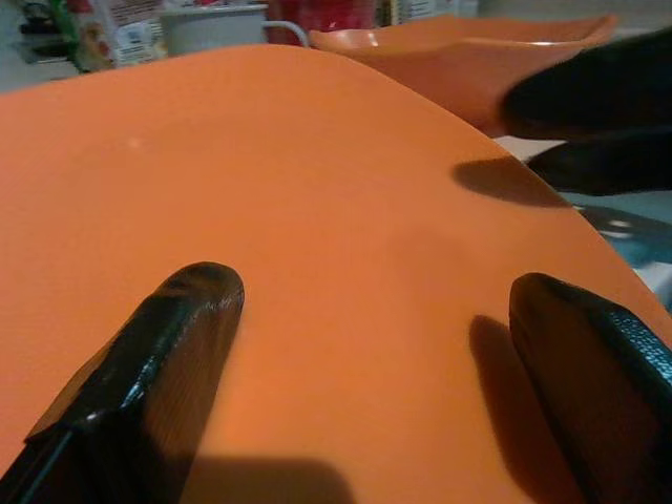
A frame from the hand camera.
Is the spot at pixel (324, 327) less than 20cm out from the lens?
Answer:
Yes.
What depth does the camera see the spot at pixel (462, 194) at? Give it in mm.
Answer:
142mm.
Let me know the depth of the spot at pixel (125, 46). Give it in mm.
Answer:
386mm.
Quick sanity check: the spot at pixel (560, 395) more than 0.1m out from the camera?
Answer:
No.
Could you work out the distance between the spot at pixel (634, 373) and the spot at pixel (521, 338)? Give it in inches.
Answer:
1in.
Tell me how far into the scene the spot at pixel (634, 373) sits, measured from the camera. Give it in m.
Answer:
0.06m.
